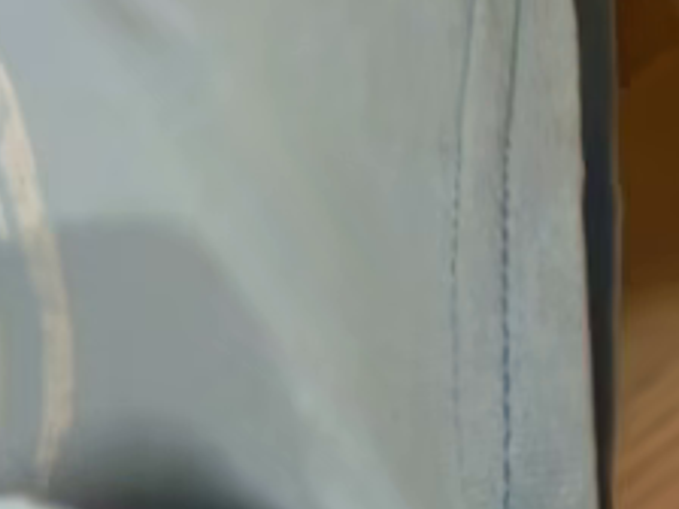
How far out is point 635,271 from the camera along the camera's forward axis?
1.038 ft

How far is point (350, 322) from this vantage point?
34.2cm

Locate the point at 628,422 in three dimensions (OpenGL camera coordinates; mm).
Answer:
(98, -57, -322)

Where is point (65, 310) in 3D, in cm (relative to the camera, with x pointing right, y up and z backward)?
(-10.3, -2.3, -42.0)

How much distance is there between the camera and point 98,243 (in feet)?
1.334

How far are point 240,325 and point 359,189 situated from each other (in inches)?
2.87

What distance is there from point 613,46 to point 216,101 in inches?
5.55

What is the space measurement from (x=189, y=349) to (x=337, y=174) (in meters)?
0.095

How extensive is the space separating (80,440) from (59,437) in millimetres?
11

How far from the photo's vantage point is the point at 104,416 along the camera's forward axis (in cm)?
41.2

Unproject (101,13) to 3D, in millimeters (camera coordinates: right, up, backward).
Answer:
(-82, 87, -390)

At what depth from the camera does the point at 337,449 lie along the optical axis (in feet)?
1.153

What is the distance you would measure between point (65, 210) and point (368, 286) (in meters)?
0.140

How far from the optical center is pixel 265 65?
1.159 ft

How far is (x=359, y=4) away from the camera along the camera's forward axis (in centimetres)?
33.1

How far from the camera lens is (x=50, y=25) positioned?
15.86 inches

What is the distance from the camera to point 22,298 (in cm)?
43.1

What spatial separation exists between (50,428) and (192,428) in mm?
72
